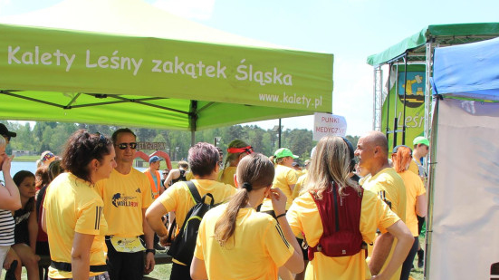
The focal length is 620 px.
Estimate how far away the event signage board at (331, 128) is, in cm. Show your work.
Endpoints: (313, 126), (347, 126)
True span ≈ 26.9 cm
Apparent span = 347 − 313 = 34 px
Depth = focal length × true span / apparent span = 620 × 26.9 / 34 = 490.5 cm
